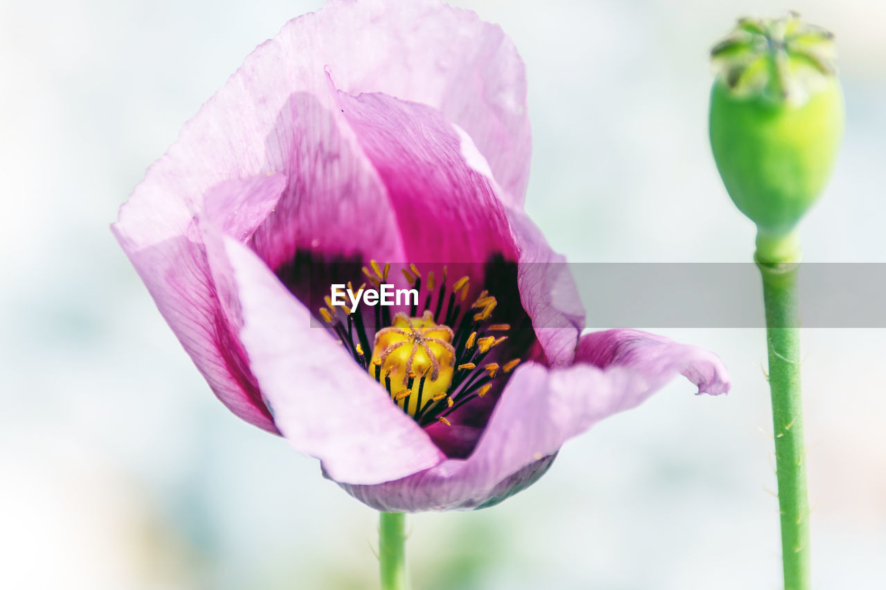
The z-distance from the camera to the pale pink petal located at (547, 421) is 25.2 centimetres.
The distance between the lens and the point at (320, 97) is 30.4 centimetres.
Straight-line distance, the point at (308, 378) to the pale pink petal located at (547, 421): 3.6 centimetres.
